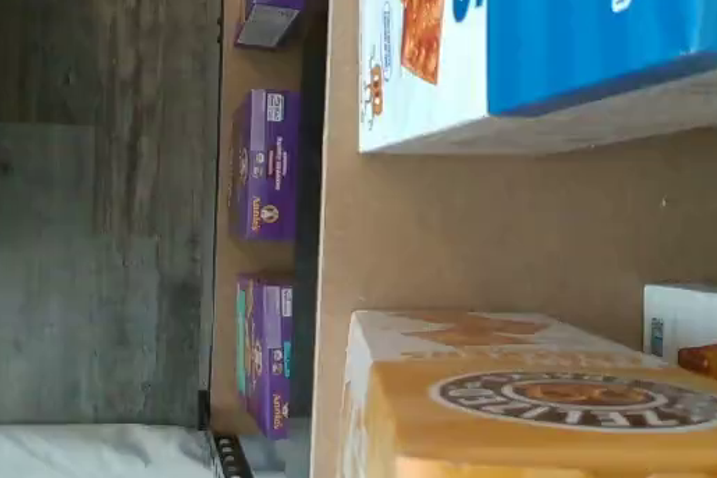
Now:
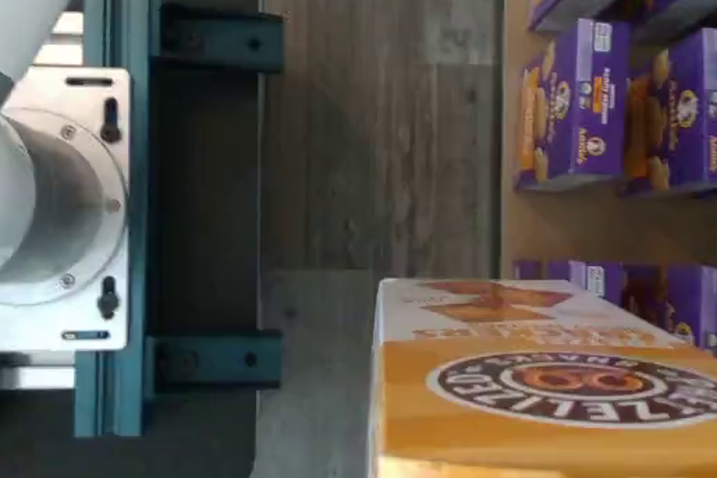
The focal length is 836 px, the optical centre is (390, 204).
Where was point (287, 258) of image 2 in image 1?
[0, 110]
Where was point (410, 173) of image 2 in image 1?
[135, 31]
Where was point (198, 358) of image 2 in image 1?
out of view
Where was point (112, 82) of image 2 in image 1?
out of view
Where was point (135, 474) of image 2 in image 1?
out of view
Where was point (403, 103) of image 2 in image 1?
out of view
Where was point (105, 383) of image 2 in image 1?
out of view
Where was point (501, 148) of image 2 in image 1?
[224, 6]
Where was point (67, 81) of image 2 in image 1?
out of view
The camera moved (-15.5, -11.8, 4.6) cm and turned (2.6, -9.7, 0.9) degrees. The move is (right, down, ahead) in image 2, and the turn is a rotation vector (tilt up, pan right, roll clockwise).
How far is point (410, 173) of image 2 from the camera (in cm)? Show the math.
Same point in image 1: (135, 31)
Lens distortion: small
With the camera's turn undone = (135, 31) rotated by (-2.6, 9.7, -0.9) degrees = (283, 79)
Parallax in x = 283 - 410 = -127 px
Pixels from centre = 283 - 390 = -107 px
Depth = (focal length * move right - pixels from centre * move ahead) / parallax = (836 * (-15.5) - (-107) * 4.6) / (-127) = (-12958 - (-492.2)) / (-127) = -12465.8 / (-127) = 98.2 cm
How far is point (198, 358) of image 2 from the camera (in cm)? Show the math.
Same point in image 1: out of view, so can't triangulate
Depth: about 60.8 cm
